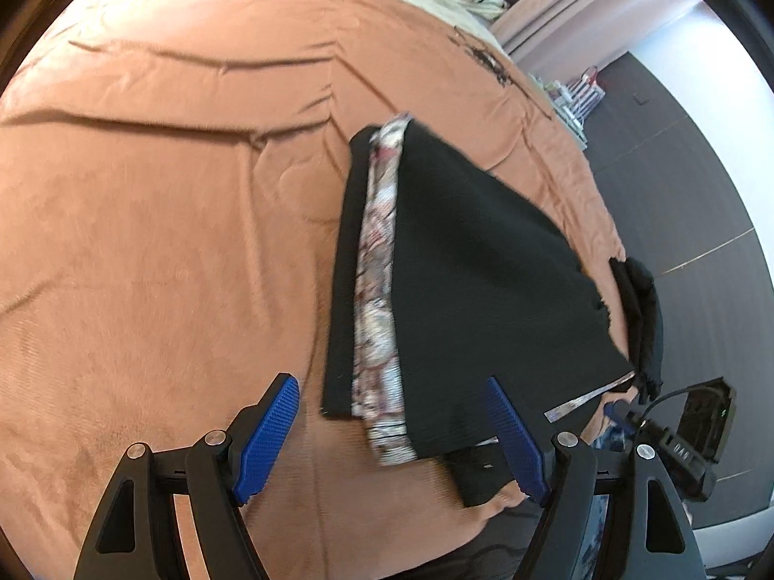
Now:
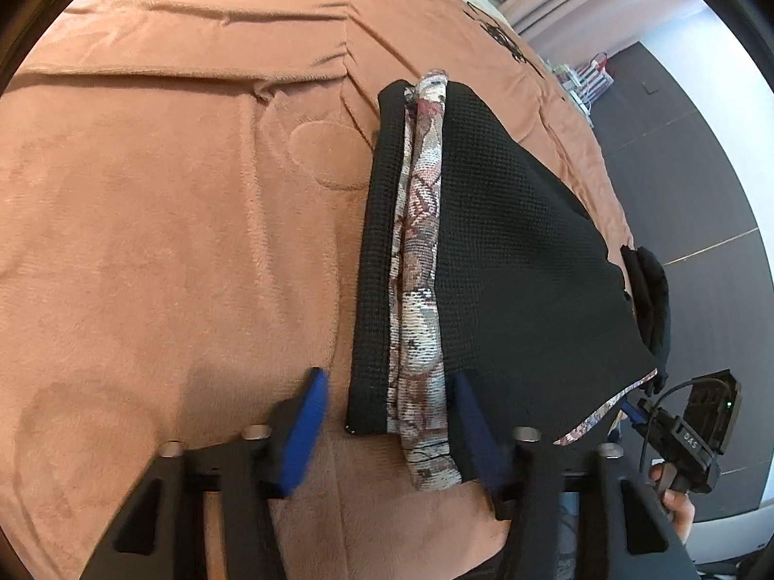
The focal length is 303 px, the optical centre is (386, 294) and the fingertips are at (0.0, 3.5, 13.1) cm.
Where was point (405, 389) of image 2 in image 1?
[365, 379]
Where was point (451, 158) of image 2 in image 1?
[406, 194]
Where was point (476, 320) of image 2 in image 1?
[430, 327]
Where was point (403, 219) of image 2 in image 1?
[365, 245]
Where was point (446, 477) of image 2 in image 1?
[400, 453]
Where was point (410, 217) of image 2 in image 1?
[369, 244]
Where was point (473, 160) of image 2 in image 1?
[428, 194]
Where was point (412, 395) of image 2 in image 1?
[371, 383]
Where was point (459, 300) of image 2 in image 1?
[416, 308]
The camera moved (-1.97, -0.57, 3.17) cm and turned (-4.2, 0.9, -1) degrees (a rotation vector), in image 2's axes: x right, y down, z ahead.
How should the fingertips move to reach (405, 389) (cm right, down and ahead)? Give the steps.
In image 1: (365, 379)
Lens distortion: small
With the camera's turn undone = (365, 379) rotated by (4.2, -0.9, 1) degrees = (359, 355)
Disparity in x = 359 − 405 = -46 px
Pixels from centre = 359 − 386 = -27 px
Depth = (focal length × move right − pixels from centre × move ahead) / disparity = (303 × (-1.97) − (-27) × 3.17) / (-46) = (-596.91 − (-85.59)) / (-46) = -511.32 / (-46) = 11.1 cm
Right of the camera = (x − centre x) × depth / focal length = (405 − 386) × 11.1 / 303 = 0.7 cm
Down from the camera = (y − centre y) × depth / focal length = (389 − 294) × 11.1 / 303 = 3.5 cm
From the fingertips = (right, down, depth) − fingertips = (0.7, 3.5, 11.1) − (0.0, 3.5, 13.1) = (0.7, 0.0, -2.0) cm
Would the fingertips close on that exact spot? yes
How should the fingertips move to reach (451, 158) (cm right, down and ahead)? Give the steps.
In image 1: (406, 194)
Lens distortion: too large to triangulate
Depth ≈ 12.7 cm
Right of the camera ≈ 3.0 cm
Down from the camera ≈ -6.3 cm
From the fingertips = (right, down, depth) − fingertips = (3.0, -6.3, 12.7) − (0.0, 3.5, 13.1) = (3.0, -9.8, -0.4) cm
Would the fingertips close on that exact spot? no
